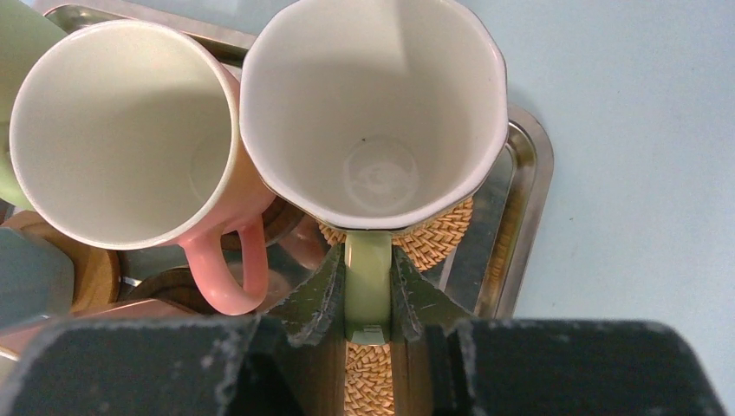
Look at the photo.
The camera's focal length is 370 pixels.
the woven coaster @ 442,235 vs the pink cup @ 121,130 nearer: The pink cup
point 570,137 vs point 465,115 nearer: Point 465,115
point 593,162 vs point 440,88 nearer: Point 440,88
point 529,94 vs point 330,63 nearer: Point 330,63
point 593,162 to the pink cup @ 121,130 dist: 25.9 centimetres
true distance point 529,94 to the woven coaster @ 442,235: 10.6 centimetres
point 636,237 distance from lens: 22.9 centimetres
